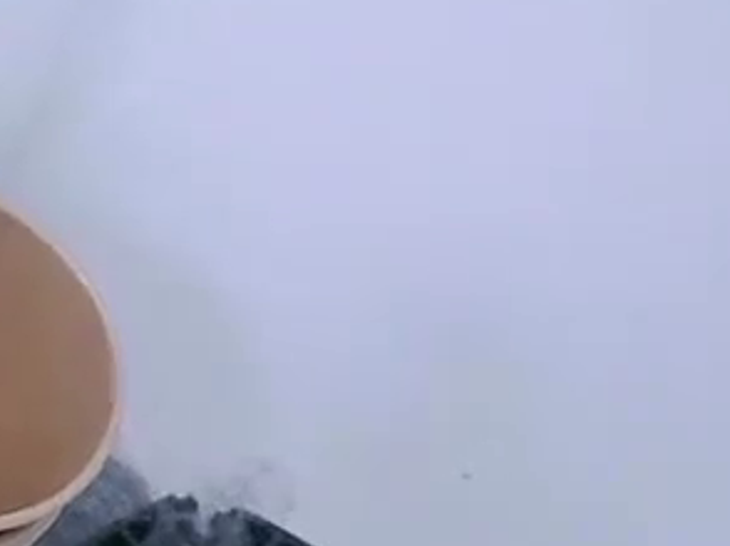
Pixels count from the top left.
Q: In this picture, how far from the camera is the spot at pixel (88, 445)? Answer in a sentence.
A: From the look of it, the spot at pixel (88, 445) is 21.5 cm from the camera.
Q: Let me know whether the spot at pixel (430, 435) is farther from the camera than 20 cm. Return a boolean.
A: True
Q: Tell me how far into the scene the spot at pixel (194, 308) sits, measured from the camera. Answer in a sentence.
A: The spot at pixel (194, 308) lies at roughly 43.7 cm from the camera.
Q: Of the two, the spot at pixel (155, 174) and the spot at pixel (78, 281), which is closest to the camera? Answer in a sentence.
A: Of the spot at pixel (155, 174) and the spot at pixel (78, 281), the lower depth value goes to the spot at pixel (78, 281).
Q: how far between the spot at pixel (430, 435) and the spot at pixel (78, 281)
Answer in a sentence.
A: The segment joining the spot at pixel (430, 435) and the spot at pixel (78, 281) has a length of 22.3 cm.
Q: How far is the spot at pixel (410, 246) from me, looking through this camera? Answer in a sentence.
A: The distance between the lens and the spot at pixel (410, 246) is 39.7 cm.
